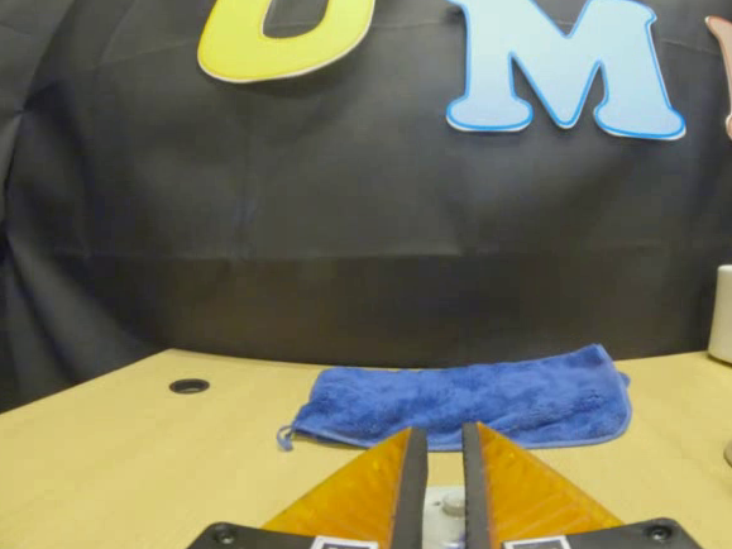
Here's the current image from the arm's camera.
The z-distance from the camera to the worktop located at (135, 462) is 31.3cm.
The estimated depth of the spot at (202, 186) from the camera is 61.8cm.
From where the picture was taken, the spot at (386, 104) is about 56.8cm away.
The straight-line distance between the spot at (347, 111) and the worktop located at (135, 462) is 58.6cm.
